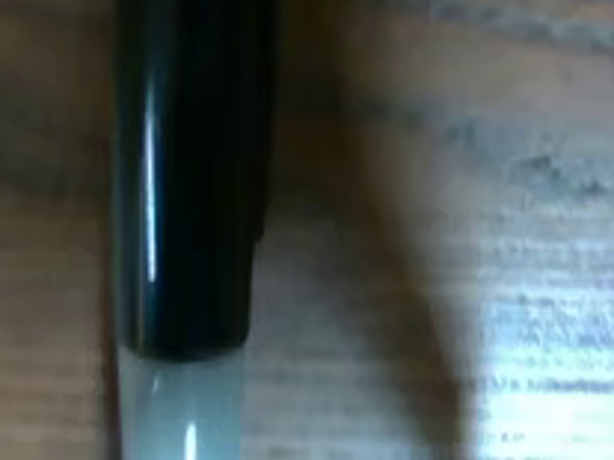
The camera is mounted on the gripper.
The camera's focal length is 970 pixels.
What distance is pixel (247, 298) from the camera at?
A) 6cm B) 14cm C) 9cm
-> C
Compute the depth of pixel (345, 259) in camera coordinates.
A) 10cm B) 18cm
-> A
How far is pixel (226, 87) from where the picture was taken?
A) 8cm B) 5cm C) 4cm
-> A
